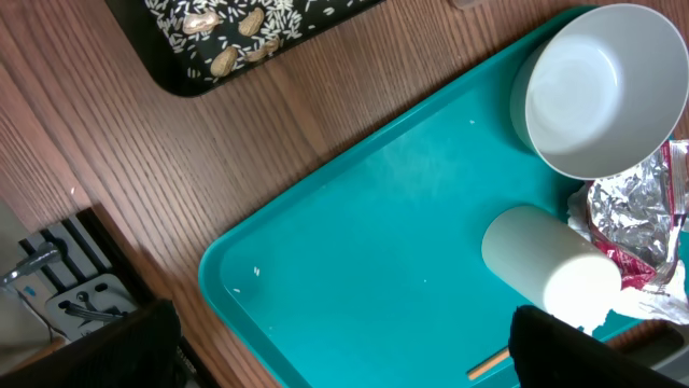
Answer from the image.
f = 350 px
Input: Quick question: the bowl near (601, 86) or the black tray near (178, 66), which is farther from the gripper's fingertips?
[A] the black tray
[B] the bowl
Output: B
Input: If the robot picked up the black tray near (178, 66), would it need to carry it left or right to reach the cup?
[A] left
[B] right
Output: B
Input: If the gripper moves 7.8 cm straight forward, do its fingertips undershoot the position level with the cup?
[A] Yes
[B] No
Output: A
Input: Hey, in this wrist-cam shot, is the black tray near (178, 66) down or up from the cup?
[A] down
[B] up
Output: B
